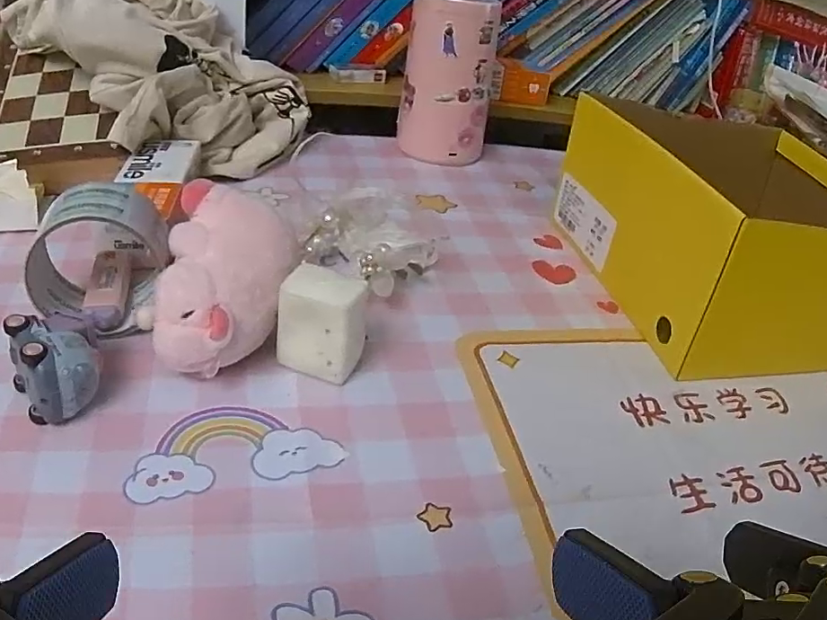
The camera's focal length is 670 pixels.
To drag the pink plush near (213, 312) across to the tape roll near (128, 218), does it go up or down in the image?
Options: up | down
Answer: up
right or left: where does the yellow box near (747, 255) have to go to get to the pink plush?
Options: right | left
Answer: left
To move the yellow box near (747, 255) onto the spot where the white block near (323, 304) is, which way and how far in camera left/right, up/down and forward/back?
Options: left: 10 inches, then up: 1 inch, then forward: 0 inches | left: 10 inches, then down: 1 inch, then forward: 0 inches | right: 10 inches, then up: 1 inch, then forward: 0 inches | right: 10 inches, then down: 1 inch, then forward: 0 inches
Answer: left: 10 inches, then down: 1 inch, then forward: 0 inches
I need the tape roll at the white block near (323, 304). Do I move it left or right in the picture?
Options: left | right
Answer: right
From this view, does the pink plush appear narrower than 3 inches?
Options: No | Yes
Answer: Yes
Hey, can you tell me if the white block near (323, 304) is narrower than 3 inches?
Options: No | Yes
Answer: Yes
